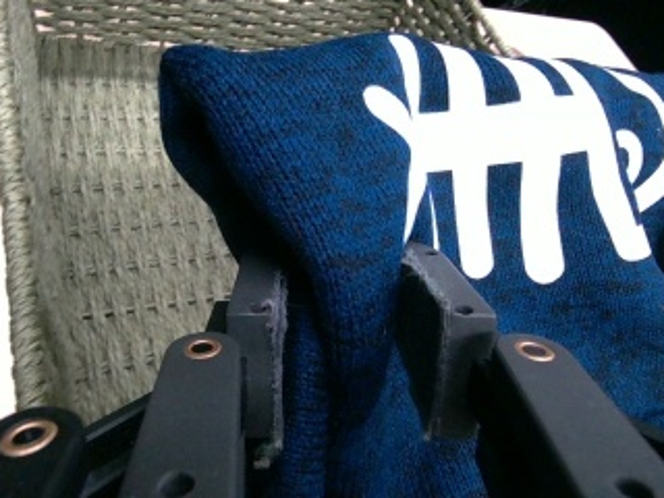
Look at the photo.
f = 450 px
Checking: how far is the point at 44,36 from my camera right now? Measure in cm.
Approx. 27.7 centimetres.
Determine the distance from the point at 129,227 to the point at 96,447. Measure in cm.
Approx. 21.0 centimetres.
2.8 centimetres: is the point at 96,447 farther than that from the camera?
Yes.
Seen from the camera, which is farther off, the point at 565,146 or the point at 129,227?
The point at 129,227.
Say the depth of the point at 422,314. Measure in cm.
Approx. 8.3 centimetres.
